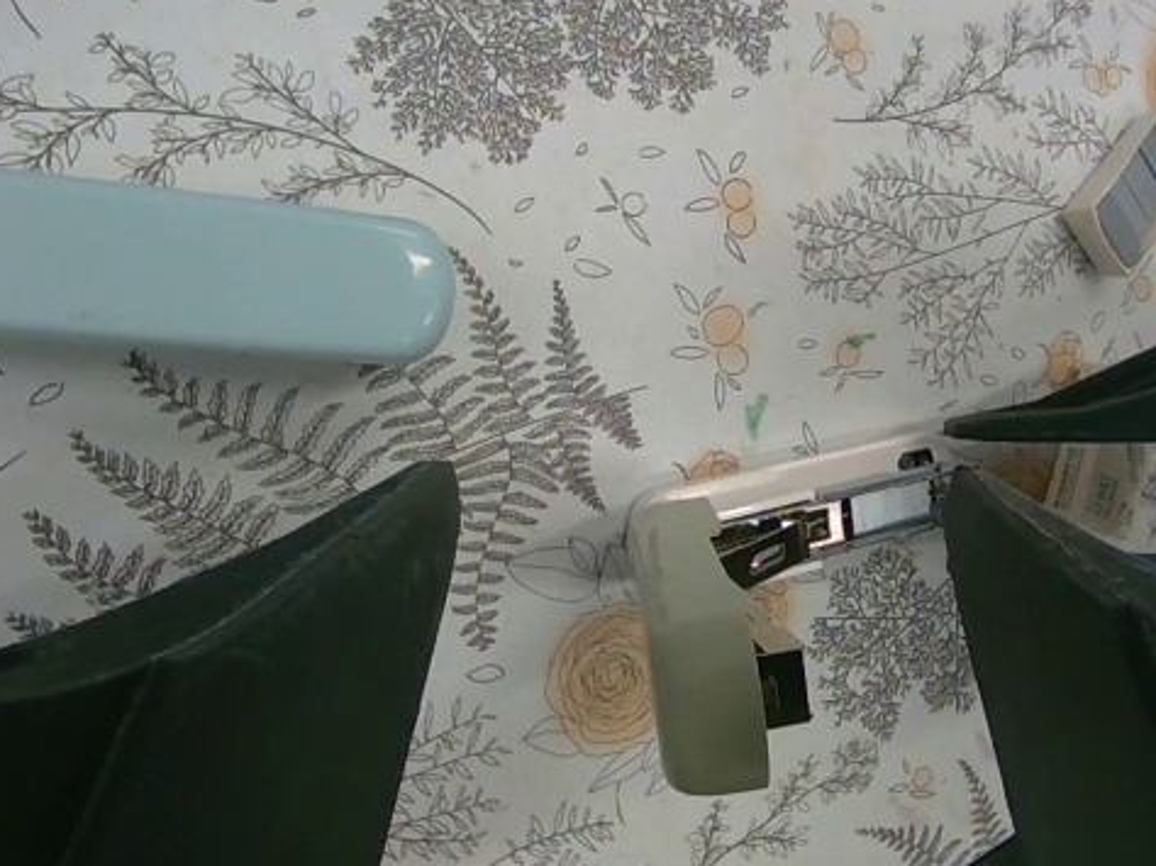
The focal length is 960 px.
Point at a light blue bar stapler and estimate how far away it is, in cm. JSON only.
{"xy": [71, 259], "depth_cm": 15.9}
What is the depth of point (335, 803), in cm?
10.2
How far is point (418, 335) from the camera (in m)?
0.181
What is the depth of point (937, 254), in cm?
30.0
